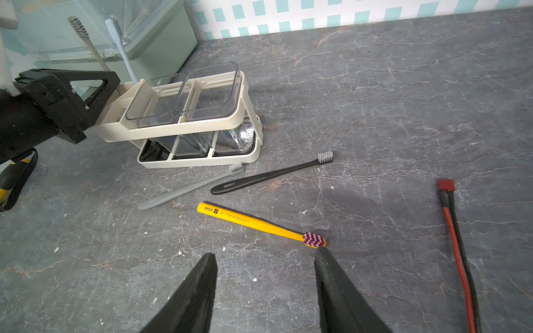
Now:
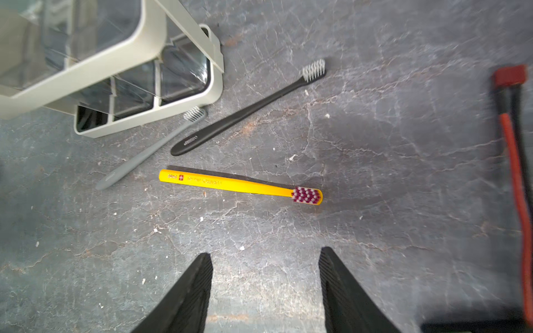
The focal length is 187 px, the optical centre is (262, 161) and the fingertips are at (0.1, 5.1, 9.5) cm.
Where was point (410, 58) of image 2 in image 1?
[387, 162]
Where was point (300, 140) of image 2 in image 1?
[311, 200]
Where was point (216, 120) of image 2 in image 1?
[250, 175]
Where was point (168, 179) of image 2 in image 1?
[203, 211]
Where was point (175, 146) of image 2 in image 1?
[214, 187]
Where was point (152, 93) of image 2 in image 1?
[211, 147]
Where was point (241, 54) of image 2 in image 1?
[276, 136]
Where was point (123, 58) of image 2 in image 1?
[214, 125]
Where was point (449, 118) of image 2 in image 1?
[412, 204]
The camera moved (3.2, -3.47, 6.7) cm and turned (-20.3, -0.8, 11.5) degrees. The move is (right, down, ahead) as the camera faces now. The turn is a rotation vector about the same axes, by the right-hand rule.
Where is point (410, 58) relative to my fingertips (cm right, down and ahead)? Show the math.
Same point in image 1: (387, 162)
Lens distortion: small
With the camera's turn undone = (387, 162) rotated by (20.3, 0.8, -11.5) degrees = (393, 64)
Shift in x = 393 − 410 = -17 px
Pixels from centre = 393 − 262 = 131 px
Depth = (focal length × move right − pixels from centre × move ahead) / shift = (187 × 3.2 − 131 × 6.7) / (-17) = (598.4 − 877.7) / (-17) = -279.3 / (-17) = 16.4 cm
Right of the camera ≈ 13.1 cm
Down from the camera ≈ -8.4 cm
From the fingertips = (right, down, depth) − fingertips = (13.1, -8.4, 16.4) − (0.1, 5.1, 9.5) = (13.0, -13.5, 6.9) cm
Between the fingers? no
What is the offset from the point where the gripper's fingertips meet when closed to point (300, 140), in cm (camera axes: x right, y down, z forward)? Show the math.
Same point in image 1: (311, 200)
Lens distortion: small, but non-square pixels can throw off triangulation
Depth by eye ≈ 17.7 cm
Right of the camera ≈ 3.6 cm
Down from the camera ≈ -1.8 cm
From the fingertips = (right, down, depth) − fingertips = (3.6, -1.8, 17.7) − (0.1, 5.1, 9.5) = (3.5, -6.9, 8.2) cm
Between the fingers? no
